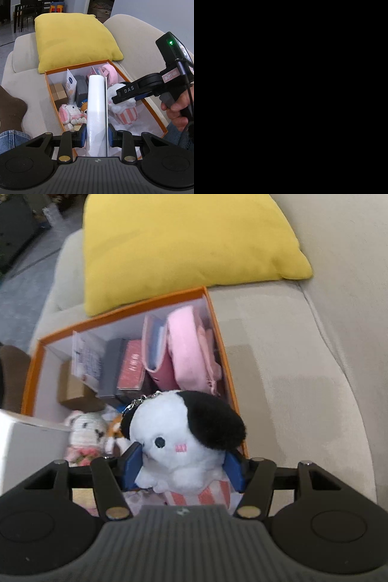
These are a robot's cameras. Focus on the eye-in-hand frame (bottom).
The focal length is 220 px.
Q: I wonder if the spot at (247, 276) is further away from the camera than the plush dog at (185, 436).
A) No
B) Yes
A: B)
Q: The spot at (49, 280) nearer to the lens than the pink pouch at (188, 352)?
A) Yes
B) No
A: B)
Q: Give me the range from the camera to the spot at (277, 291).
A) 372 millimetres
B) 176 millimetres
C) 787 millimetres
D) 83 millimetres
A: A)
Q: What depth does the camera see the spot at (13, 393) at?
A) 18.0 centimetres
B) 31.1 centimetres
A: B)
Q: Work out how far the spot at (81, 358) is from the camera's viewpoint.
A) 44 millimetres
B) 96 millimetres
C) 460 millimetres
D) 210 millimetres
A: D)
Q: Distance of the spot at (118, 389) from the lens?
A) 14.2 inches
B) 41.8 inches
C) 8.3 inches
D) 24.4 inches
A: C)
